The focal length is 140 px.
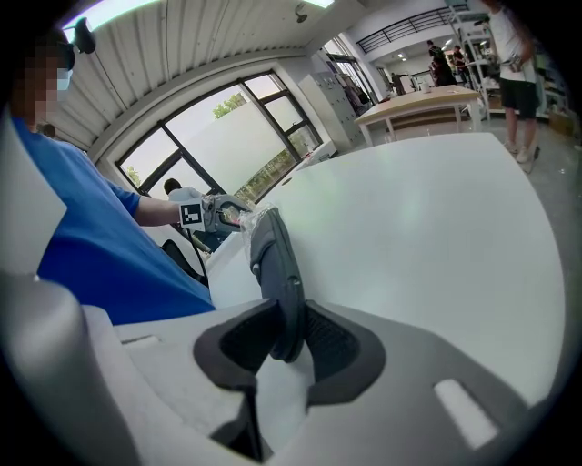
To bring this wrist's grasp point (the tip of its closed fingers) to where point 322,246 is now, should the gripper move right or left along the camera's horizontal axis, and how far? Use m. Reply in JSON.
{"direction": "right", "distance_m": 0.053}

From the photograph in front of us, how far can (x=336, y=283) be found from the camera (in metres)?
0.150

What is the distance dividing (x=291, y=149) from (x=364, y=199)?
2939 mm

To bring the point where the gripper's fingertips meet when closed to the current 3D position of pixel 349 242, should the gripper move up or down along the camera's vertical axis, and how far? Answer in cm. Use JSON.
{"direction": "up", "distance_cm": 4.0}

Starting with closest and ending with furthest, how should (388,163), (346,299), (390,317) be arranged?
(390,317) < (346,299) < (388,163)

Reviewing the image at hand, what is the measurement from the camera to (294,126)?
2.574 m

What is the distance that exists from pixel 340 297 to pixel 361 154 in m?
0.400

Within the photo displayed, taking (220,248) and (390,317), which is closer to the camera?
(390,317)

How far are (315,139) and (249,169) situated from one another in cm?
185.9

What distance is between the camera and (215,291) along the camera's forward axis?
1.031 feet

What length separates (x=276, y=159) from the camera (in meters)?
2.566

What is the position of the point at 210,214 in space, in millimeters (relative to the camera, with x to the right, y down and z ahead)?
(-231, -53, 354)

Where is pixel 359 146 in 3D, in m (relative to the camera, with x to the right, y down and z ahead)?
(1.443, -1.855, 2.462)

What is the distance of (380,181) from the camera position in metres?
0.220

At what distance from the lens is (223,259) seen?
0.429 metres

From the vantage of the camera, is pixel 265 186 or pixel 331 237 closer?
pixel 331 237

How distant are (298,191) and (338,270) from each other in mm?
325

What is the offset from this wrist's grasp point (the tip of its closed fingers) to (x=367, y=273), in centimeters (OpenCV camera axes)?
(8.9, -0.9, 2.8)

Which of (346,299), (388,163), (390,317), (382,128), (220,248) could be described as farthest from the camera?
(382,128)

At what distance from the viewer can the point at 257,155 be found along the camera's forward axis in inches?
92.04

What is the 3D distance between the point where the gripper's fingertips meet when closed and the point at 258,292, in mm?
128

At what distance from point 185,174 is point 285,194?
2211 millimetres

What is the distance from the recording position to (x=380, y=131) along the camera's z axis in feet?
7.855

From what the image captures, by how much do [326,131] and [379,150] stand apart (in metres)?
3.227

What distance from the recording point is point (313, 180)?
1.373ft

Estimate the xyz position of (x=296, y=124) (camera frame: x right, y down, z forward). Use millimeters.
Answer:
(109, -2434, 2592)

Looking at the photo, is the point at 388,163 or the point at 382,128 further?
the point at 382,128
